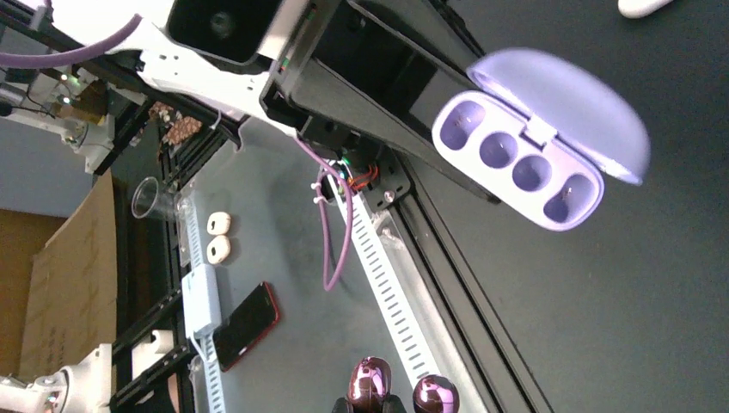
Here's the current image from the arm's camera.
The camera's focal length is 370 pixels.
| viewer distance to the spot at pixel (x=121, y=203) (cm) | 243.5 |
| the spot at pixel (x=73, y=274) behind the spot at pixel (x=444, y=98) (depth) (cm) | 194.9 |
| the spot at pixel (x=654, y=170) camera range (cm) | 35.4 |
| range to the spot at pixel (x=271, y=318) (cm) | 58.0 |
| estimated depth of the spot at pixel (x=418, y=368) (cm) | 43.3 |
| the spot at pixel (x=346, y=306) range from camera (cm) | 51.4 |
